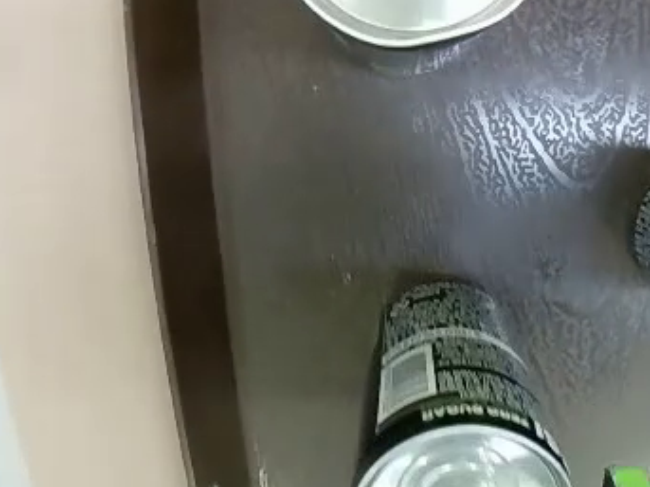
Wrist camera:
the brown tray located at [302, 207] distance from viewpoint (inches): 9.8
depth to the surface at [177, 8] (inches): 9.0
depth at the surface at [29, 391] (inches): 11.0
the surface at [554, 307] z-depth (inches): 9.8
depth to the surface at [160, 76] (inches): 8.9
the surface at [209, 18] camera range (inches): 9.3
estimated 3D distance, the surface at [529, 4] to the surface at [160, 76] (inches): 5.1
